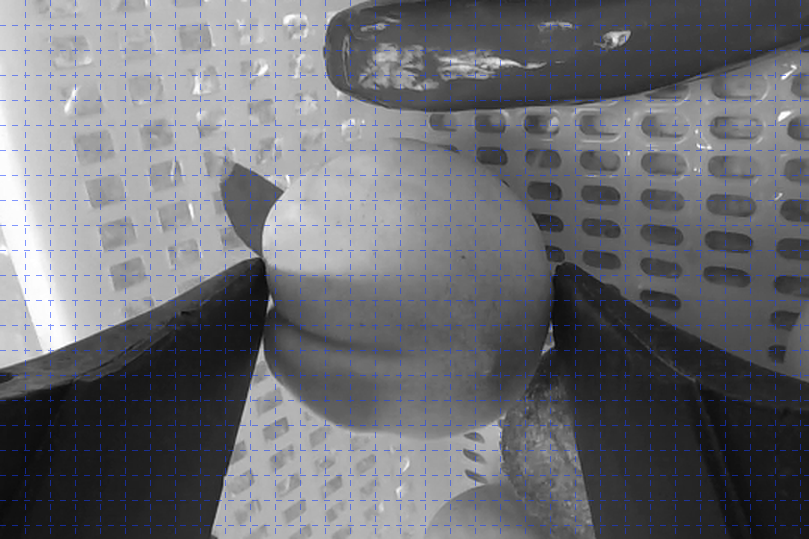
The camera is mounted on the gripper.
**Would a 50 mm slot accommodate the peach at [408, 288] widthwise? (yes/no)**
No

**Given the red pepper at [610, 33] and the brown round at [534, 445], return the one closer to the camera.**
red pepper

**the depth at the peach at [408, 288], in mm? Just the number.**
120

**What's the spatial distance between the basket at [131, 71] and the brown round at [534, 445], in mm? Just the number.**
128

